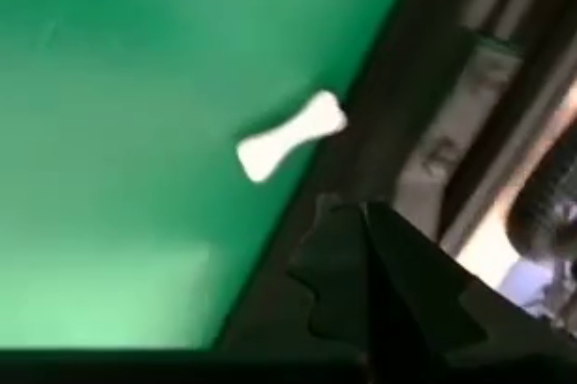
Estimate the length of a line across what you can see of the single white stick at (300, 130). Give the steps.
Real span ≈ 2.4 cm
Edge pixels: (243, 167), (339, 105)
Apparent span = √((339 - 243)² + (167 - 105)²) = 114 px
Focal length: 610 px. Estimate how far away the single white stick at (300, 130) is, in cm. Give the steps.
Depth = focal length · real span / apparent span = 610 · 2.4 / 114 = 12.8 cm
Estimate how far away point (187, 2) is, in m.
0.094
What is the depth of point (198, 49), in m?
0.100
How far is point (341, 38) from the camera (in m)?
0.116
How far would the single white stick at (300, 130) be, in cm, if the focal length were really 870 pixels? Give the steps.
Depth = focal length · real span / apparent span = 870 · 2.4 / 114 = 18.3 cm
